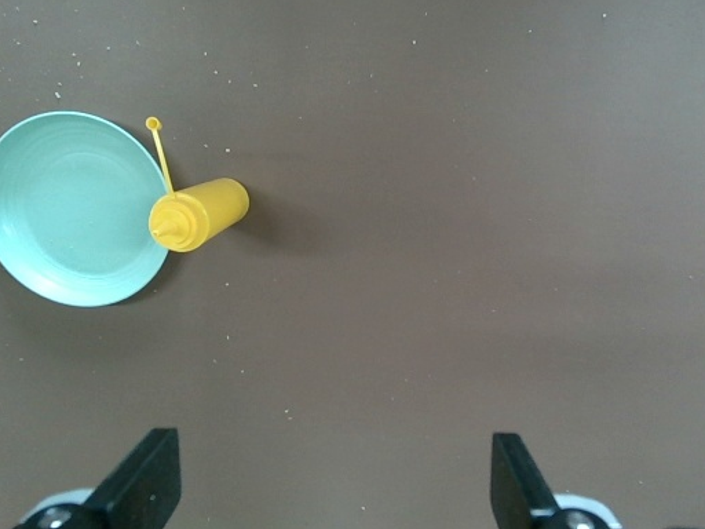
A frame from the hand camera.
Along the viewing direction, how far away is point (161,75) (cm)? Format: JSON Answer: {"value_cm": 53.1}
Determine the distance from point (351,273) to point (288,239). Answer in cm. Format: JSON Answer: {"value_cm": 7.6}
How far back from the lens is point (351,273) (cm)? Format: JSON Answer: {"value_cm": 56.7}
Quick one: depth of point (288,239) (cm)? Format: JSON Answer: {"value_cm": 56.2}
